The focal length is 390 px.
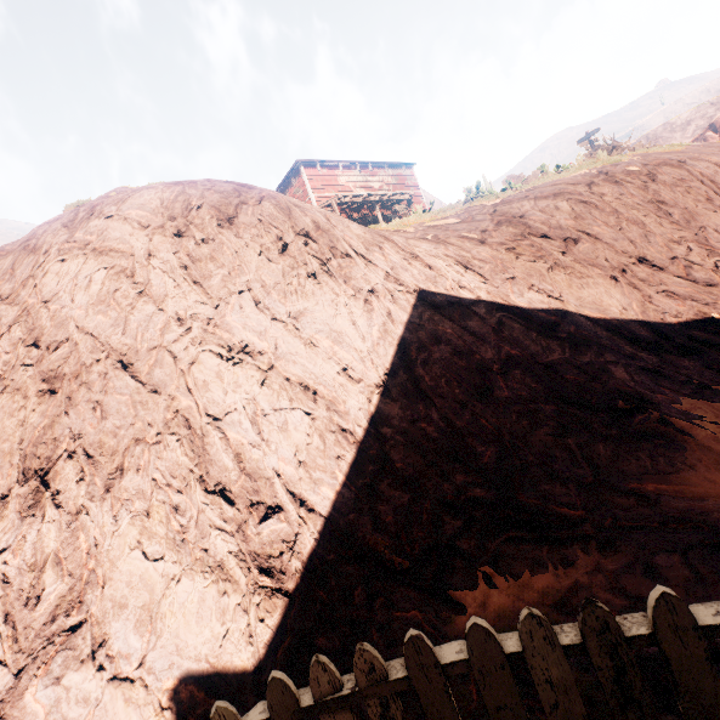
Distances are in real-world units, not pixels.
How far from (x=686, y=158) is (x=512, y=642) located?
11830 mm

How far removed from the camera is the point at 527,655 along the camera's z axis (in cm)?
161

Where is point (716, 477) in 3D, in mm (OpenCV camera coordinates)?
(3277, 1078, 3588)

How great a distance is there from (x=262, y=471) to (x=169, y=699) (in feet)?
5.98

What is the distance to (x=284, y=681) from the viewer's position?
5.83ft

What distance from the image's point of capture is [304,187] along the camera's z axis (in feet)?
76.8

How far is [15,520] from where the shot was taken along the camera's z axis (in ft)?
12.9

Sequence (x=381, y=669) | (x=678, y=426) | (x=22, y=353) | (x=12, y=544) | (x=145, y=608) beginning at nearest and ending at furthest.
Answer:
(x=381, y=669)
(x=145, y=608)
(x=12, y=544)
(x=678, y=426)
(x=22, y=353)

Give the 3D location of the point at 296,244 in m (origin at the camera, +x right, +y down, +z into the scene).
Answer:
(-1.02, -1.87, 6.25)

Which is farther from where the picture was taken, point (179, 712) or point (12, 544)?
point (12, 544)

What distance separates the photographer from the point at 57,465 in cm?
425

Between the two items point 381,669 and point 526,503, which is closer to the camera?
point 381,669

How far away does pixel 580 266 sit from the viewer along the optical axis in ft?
22.3

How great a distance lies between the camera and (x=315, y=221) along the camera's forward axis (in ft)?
21.8

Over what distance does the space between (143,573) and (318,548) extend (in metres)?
1.55

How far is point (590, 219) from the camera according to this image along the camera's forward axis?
7454mm

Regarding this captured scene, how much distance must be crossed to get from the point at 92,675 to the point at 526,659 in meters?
3.28

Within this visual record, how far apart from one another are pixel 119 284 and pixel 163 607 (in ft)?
15.3

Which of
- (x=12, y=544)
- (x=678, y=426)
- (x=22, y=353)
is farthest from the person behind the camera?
(x=22, y=353)

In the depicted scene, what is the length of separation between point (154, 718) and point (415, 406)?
349cm

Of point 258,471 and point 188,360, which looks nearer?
point 258,471

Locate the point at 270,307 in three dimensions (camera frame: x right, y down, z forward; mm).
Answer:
(-1285, -751, 5536)

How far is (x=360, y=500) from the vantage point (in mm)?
3935
